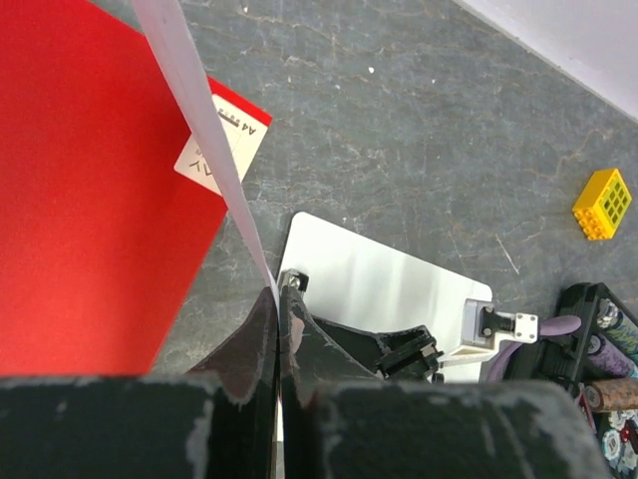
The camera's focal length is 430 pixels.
In this image, the depth of the point at (x=418, y=89) is roughly 537 mm.
From the look of it, the point at (x=340, y=69) is 477 mm from the camera.
Relative to the camera, the point at (x=498, y=100) sits at a depth of 617 mm.
In this image, the depth of the point at (x=337, y=219) is roughly 462 mm.
The camera sees the point at (x=340, y=34) at a depth of 480 mm.
The depth of the point at (x=461, y=247) is 557 mm.
